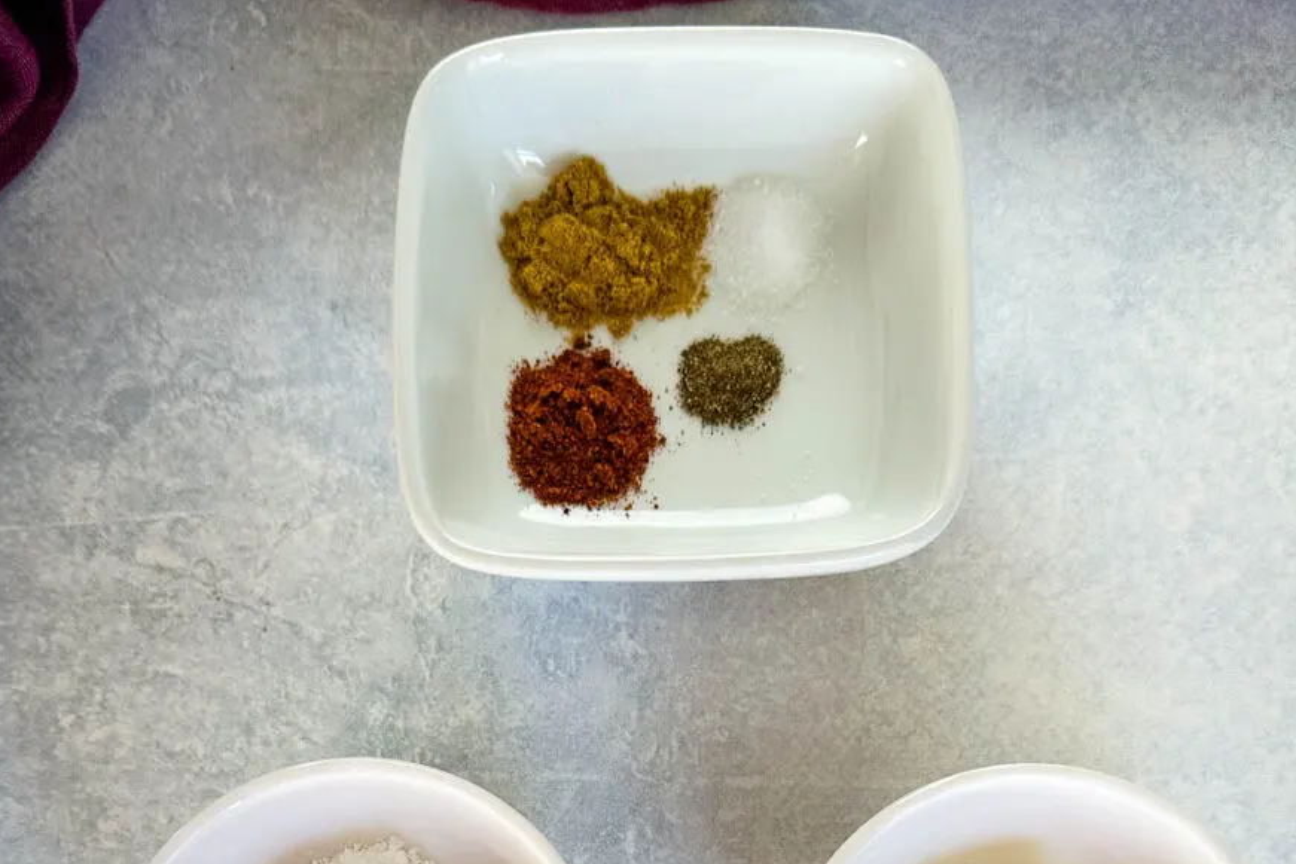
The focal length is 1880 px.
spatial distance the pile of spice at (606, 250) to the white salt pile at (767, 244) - 37 mm
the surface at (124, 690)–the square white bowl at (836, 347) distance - 180 mm
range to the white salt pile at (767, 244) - 424 mm
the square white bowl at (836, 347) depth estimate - 428 mm
